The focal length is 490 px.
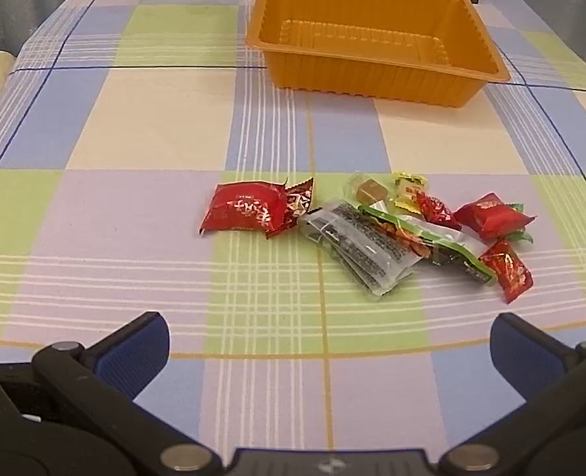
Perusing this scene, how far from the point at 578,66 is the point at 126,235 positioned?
67.0cm

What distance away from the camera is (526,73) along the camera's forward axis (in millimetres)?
585

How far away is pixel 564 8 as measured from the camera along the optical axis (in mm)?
917

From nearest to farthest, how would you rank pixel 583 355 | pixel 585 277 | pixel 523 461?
pixel 523 461 → pixel 583 355 → pixel 585 277

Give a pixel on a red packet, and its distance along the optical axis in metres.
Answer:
(245, 208), 0.356 metres

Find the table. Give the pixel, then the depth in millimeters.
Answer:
(133,124), 453 millimeters

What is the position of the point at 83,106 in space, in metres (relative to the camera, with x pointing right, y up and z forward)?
(-0.221, 0.132, 0.466)

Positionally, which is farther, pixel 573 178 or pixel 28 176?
pixel 573 178

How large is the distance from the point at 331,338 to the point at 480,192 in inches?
8.28

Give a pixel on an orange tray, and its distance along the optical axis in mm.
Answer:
(377, 35), 597 mm

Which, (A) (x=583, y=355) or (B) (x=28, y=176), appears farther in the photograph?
(B) (x=28, y=176)

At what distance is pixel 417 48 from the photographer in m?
0.586

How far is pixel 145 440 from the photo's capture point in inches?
2.63

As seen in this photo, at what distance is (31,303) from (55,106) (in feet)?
0.799

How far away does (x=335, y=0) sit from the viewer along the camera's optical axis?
0.582 m

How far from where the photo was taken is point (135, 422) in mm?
71

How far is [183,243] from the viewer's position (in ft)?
1.196

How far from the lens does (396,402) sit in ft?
0.958

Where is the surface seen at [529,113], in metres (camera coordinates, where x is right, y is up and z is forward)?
(0.281, 0.146, 0.524)

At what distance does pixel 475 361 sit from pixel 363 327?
0.269 ft
